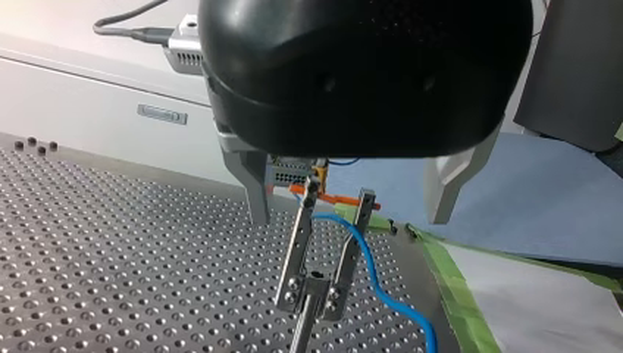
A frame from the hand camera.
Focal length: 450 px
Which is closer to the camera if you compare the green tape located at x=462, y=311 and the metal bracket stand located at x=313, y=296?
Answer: metal bracket stand
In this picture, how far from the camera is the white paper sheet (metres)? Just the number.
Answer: 0.528
